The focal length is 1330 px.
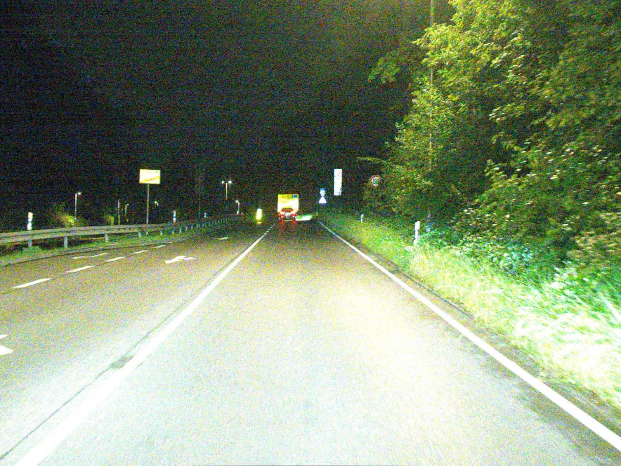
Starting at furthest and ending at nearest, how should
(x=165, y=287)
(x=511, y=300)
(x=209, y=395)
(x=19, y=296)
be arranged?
(x=165, y=287) > (x=19, y=296) > (x=511, y=300) > (x=209, y=395)

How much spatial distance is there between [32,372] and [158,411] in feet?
8.13

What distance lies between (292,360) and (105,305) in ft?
25.0

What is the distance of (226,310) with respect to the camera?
18.9 m

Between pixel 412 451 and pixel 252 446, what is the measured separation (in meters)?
0.99

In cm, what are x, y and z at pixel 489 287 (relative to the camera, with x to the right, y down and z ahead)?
(248, 75, 1850)

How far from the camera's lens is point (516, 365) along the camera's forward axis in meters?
12.7

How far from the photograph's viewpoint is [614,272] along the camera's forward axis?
13666mm

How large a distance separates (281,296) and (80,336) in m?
6.68

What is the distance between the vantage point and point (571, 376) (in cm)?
1173

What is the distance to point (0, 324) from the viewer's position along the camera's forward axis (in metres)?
16.8

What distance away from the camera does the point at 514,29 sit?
26.4 metres

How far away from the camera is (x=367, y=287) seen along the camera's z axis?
23.9 meters

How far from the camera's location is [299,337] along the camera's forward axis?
15148 millimetres

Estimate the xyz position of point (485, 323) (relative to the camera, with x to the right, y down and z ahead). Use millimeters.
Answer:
(2206, 1132, 16836)

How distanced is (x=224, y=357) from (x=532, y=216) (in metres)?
8.01

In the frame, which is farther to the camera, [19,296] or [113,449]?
[19,296]

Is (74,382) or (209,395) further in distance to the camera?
(74,382)

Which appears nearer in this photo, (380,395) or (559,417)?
(559,417)

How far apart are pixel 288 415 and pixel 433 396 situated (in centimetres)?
161

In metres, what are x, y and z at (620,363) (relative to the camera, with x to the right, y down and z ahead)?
(2.39, 1.00, 10.31)

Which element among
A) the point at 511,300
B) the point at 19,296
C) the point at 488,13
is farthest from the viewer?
the point at 488,13

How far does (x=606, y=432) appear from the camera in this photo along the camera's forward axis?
8955 mm
